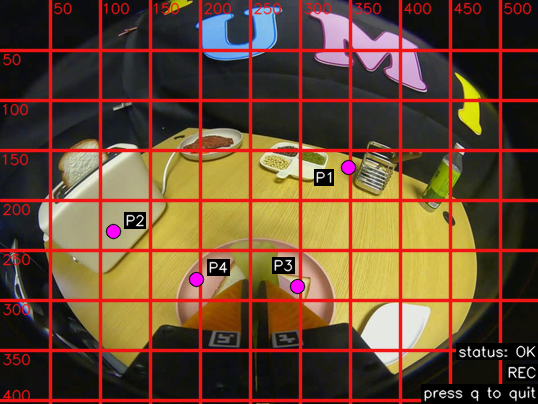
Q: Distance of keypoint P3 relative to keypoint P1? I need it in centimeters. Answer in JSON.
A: {"answer_cm": 39.5}
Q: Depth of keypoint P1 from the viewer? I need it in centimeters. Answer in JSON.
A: {"answer_cm": 47.1}
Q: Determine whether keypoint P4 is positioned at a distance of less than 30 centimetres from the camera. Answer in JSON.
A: {"answer": true}
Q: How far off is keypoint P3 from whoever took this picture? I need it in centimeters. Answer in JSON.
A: {"answer_cm": 21.0}
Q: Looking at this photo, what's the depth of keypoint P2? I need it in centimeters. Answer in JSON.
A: {"answer_cm": 21.3}
